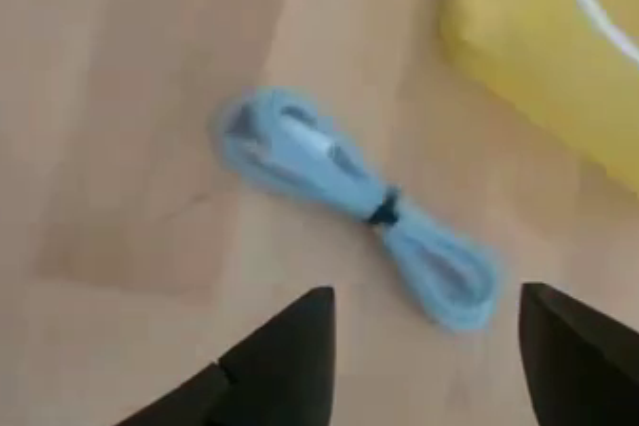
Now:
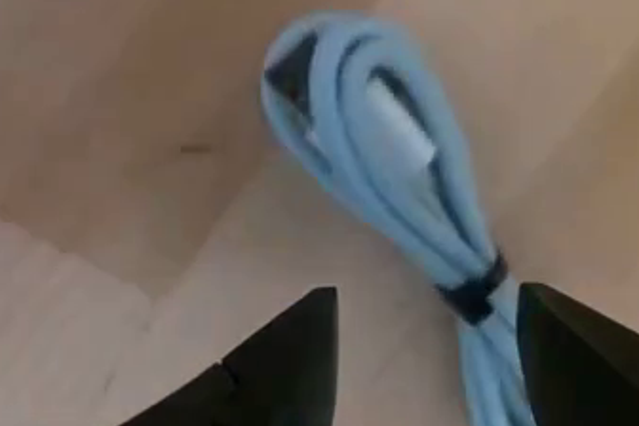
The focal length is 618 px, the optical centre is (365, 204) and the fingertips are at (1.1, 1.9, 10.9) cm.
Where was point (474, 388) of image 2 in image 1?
[405, 267]
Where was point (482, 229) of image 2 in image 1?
[372, 175]
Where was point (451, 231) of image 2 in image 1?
[356, 183]
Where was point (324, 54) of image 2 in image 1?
[253, 109]
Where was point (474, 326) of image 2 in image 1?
[392, 230]
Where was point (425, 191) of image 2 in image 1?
[332, 165]
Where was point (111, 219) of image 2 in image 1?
[165, 260]
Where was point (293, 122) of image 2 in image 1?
[250, 156]
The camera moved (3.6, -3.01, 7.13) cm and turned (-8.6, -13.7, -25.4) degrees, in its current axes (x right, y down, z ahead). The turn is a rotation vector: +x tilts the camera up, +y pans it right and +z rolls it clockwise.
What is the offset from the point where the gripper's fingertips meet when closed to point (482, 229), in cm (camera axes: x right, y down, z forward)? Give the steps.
Same point in image 1: (372, 175)
Lens distortion: small
Without the rotation = (372, 175) rotated by (8.6, 13.7, 25.4) degrees = (554, 120)
Shift in y = 120 - 229 = -109 px
Pixels from centre = 120 - 204 = -84 px
Depth = (focal length * move down - pixels from centre * move ahead) / shift = (618 * (-3.01) - (-84) * 7.13) / (-109) = (-1860.18 - (-598.92)) / (-109) = -1261.26 / (-109) = 11.6 cm
Right of the camera = (x - centre x) * depth / focal length = (482 - 365) * 11.6 / 618 = 2.2 cm
Down from the camera = (y - centre y) * depth / focal length = (229 - 204) * 11.6 / 618 = 0.5 cm
From the fingertips = (right, down, depth) - fingertips = (2.2, 0.5, 11.6) - (1.1, 1.9, 10.9) = (1.1, -1.4, 0.7) cm
Would closing now pinch that exact spot? maybe
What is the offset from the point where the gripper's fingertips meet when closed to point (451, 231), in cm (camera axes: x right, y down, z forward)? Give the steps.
Same point in image 1: (356, 183)
Lens distortion: small
Without the rotation = (356, 183) rotated by (8.6, 13.7, 25.4) degrees = (534, 121)
Shift in y = 121 - 231 = -110 px
Pixels from centre = 121 - 204 = -83 px
Depth = (focal length * move down - pixels from centre * move ahead) / shift = (618 * (-3.01) - (-83) * 7.13) / (-110) = (-1860.18 - (-591.79)) / (-110) = -1268.39 / (-110) = 11.5 cm
Right of the camera = (x - centre x) * depth / focal length = (451 - 365) * 11.5 / 618 = 1.6 cm
Down from the camera = (y - centre y) * depth / focal length = (231 - 204) * 11.5 / 618 = 0.5 cm
From the fingertips = (right, down, depth) - fingertips = (1.6, 0.5, 11.5) - (1.1, 1.9, 10.9) = (0.5, -1.4, 0.6) cm
Would closing now pinch that exact spot? maybe
